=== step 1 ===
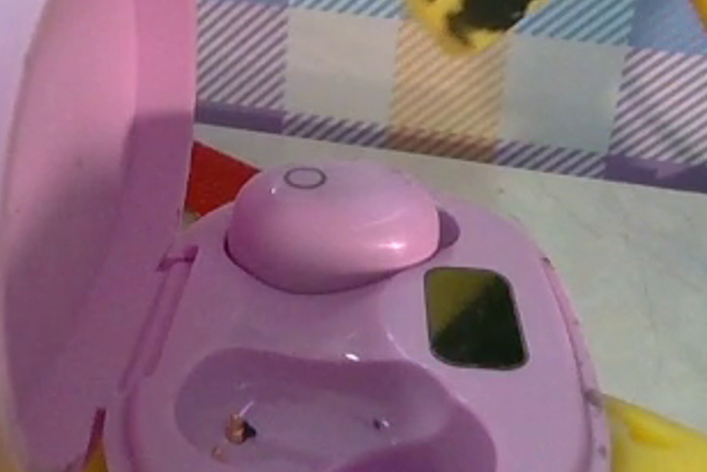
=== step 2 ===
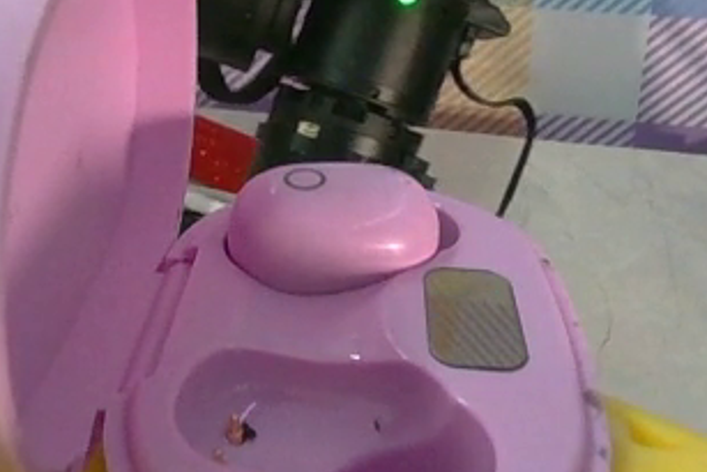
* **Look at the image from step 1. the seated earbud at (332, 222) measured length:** 2 cm
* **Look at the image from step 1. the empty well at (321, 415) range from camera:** 7 cm
